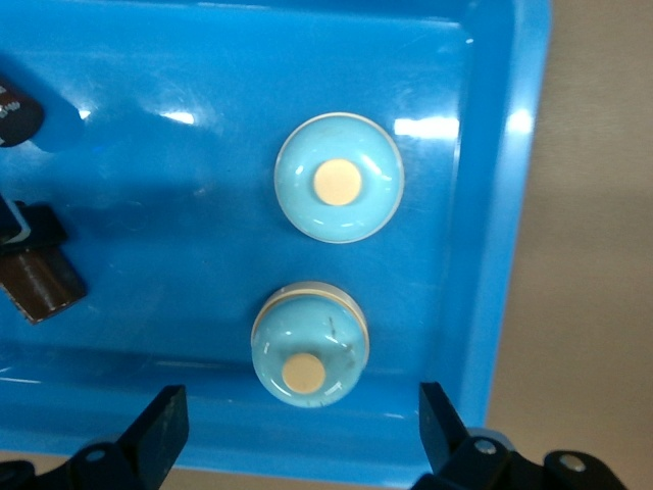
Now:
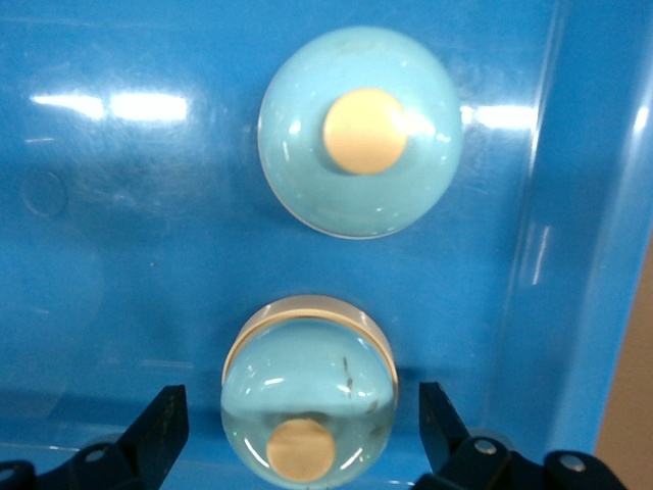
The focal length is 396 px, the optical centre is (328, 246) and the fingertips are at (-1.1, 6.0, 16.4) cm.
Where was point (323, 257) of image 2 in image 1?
[318, 255]
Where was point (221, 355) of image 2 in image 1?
[251, 321]
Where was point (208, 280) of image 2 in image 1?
[242, 272]
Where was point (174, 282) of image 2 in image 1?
[218, 273]
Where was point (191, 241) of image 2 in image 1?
[230, 245]
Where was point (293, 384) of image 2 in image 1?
[297, 335]
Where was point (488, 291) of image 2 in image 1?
[428, 277]
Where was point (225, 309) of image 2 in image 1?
[254, 291]
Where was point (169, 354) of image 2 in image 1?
[214, 323]
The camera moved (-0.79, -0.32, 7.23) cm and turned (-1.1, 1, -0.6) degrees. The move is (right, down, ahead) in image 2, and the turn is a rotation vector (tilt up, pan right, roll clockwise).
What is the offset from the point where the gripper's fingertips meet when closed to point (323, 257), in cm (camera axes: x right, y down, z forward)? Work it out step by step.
In image 1: (318, 255)
Lens distortion: small, but the parallax is too slight for a reliable depth
Depth ~ 14.4 cm
Right of the camera = (x - centre x) * depth / focal length = (323 - 328) * 14.4 / 396 = -0.2 cm
Down from the camera = (y - centre y) * depth / focal length = (257 - 246) * 14.4 / 396 = 0.4 cm
From the fingertips = (right, down, depth) - fingertips = (-0.2, 0.4, 14.4) - (-1.1, 6.0, 16.4) = (0.9, -5.6, -2.0) cm
If I closed now, would that point be between the fingertips? no
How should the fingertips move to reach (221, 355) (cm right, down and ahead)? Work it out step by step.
In image 1: (251, 321)
Lens distortion: small
With the camera's turn undone = (251, 321) rotated by (1.1, -1, 0.6) degrees = (243, 313)
Shift in y = 313 - 355 = -42 px
Pixels from centre = 313 - 246 = 67 px
Depth = (focal length * move down - pixels from centre * move ahead) / shift = (396 * (-0.32) - 67 * 7.23) / (-42) = (-126.72 - 484.41) / (-42) = -611.13 / (-42) = 14.6 cm
Right of the camera = (x - centre x) * depth / focal length = (221 - 328) * 14.6 / 396 = -3.9 cm
Down from the camera = (y - centre y) * depth / focal length = (355 - 246) * 14.6 / 396 = 4.0 cm
From the fingertips = (right, down, depth) - fingertips = (-3.9, 4.0, 14.6) - (-1.1, 6.0, 16.4) = (-2.8, -2.0, -1.8) cm
If I closed now, would that point be between the fingertips? no
